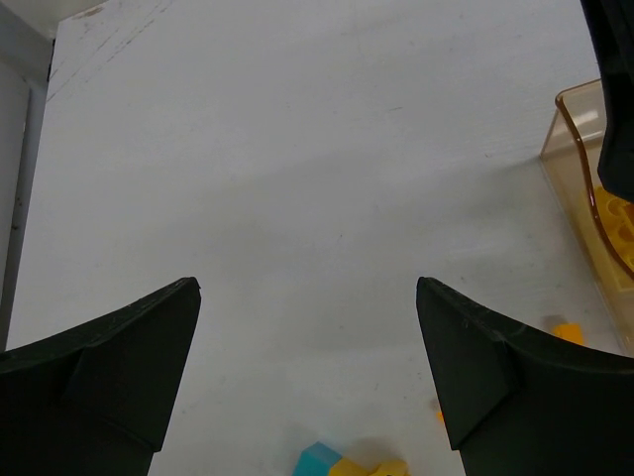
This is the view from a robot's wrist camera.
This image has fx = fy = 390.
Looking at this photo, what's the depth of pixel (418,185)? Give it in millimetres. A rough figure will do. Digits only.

288

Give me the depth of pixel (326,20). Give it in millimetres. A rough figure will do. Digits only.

362

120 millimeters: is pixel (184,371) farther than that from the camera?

yes

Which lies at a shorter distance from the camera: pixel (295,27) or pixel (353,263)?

pixel (353,263)

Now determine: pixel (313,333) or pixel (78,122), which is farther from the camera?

pixel (78,122)

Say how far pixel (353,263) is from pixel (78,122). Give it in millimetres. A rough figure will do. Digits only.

359

